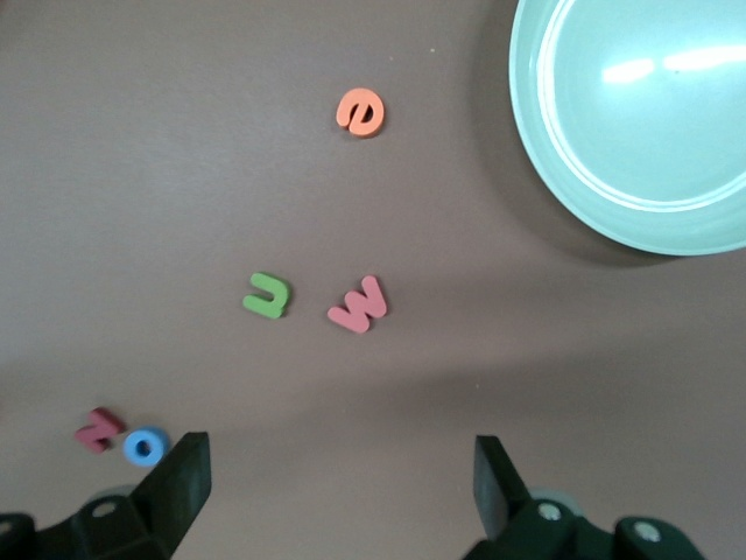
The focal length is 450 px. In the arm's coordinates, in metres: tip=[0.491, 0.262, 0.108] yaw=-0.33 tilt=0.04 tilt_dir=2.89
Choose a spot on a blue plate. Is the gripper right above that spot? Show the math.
Blue plate: pixel (627, 90)
Going straight down, the gripper lands at: (365, 355)
Offset right in the image ≈ 0.148 m
Offset up in the image ≈ 0.152 m
Image right, in the arm's axes = (cos(yaw), sin(yaw)) = (cos(-0.33), sin(-0.33)) = (0.946, -0.324)
Image up, in the arm's axes = (-sin(yaw), cos(yaw)) = (0.324, 0.946)
Move = offset right * image right + offset up * image up = 0.148 * (0.946, -0.324) + 0.152 * (0.324, 0.946) = (0.189, 0.096) m
Goal = tip + move = (0.491, 0.262) + (0.189, 0.096) = (0.680, 0.358) m
Length of the move = sqrt(0.189^2 + 0.096^2) = 0.212 m
Lined up (within 0.02 m)? 0.212 >= 0.02, so no
